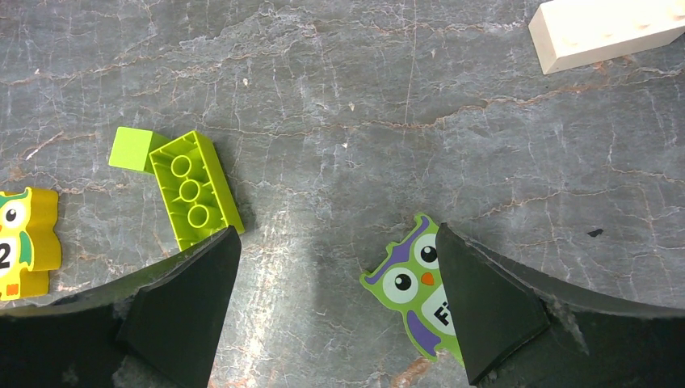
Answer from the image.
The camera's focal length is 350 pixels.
Where is the green brick at (136,141) left-right relative to the gripper fingers, and how far?
A) 11.9 centimeters to the right
B) 11.9 centimeters to the left
B

I need to know whether the green-purple owl at (405,282) is less than 2 centimeters from the hand's fingertips.
A) No
B) Yes
A

What's the along-axis gap between the gripper tips and the green brick at (136,141)?
A) 29.1 centimeters
B) 3.6 centimeters
C) 7.2 centimeters
D) 14.5 centimeters
C

